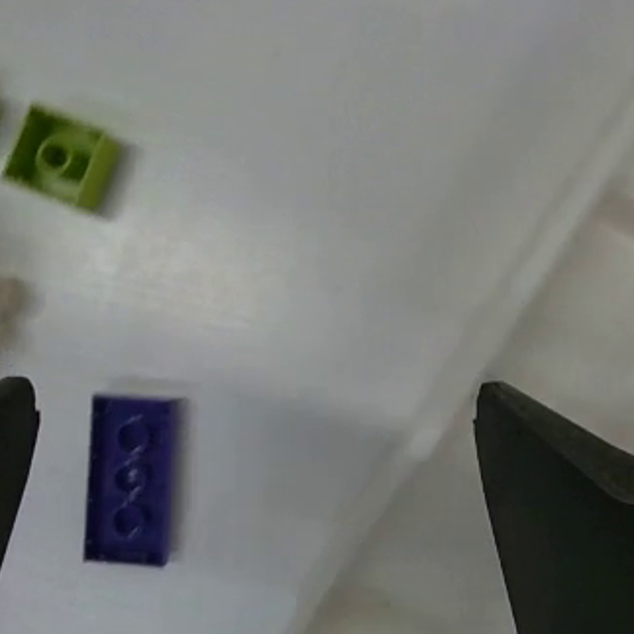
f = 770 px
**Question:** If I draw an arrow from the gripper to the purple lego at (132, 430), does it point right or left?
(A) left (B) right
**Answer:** A

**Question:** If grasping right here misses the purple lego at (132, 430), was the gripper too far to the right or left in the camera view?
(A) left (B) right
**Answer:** B

